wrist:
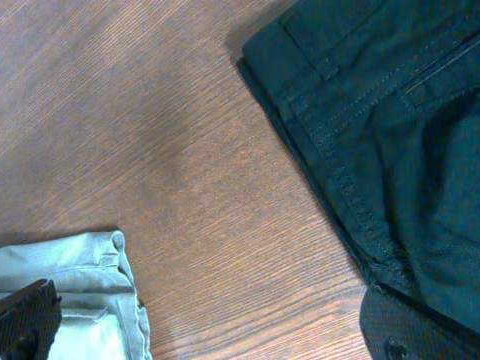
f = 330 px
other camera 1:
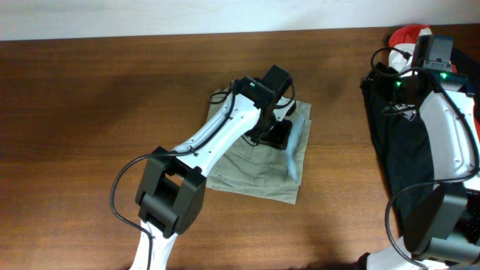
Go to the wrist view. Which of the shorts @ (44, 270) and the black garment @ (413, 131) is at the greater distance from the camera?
The shorts.
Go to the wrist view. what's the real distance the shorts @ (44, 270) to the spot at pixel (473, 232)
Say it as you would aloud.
Thirty-six centimetres.
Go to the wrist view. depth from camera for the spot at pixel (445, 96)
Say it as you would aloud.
Twenty-one centimetres.
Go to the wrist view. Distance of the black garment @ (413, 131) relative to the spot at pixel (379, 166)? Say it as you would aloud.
Three centimetres.
